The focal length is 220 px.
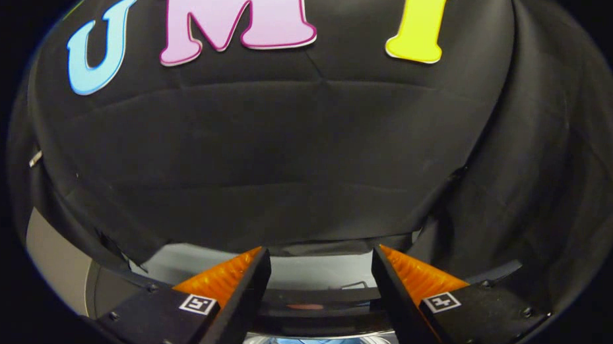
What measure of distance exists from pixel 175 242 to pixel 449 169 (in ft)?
3.818

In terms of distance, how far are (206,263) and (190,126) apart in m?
0.654

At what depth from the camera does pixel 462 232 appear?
22.85 inches

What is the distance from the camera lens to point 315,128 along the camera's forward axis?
0.485 m

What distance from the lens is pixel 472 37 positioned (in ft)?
0.984

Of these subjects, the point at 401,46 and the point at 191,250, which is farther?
the point at 191,250

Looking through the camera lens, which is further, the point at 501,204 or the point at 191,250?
the point at 191,250

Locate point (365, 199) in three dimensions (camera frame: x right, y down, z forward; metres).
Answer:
(0.181, 0.098, 0.648)

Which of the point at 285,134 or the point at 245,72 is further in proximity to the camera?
the point at 285,134

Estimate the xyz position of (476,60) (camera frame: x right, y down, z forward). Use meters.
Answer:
(0.422, -0.324, 0.341)

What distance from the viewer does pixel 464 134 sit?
0.496 metres

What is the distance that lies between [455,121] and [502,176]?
0.781ft

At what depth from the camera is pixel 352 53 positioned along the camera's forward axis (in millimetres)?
367

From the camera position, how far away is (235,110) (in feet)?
1.462

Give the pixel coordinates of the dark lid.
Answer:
(317, 310)

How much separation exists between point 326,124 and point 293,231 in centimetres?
46.3

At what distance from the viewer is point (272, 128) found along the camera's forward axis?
0.482m

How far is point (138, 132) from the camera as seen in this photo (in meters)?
0.457
